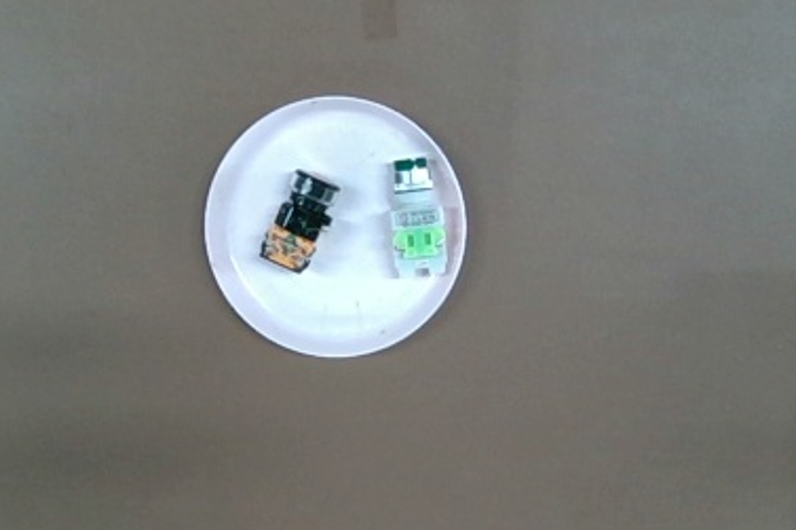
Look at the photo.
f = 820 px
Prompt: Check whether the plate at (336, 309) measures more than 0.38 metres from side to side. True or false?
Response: False.

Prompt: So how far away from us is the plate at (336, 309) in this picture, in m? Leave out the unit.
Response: 0.600

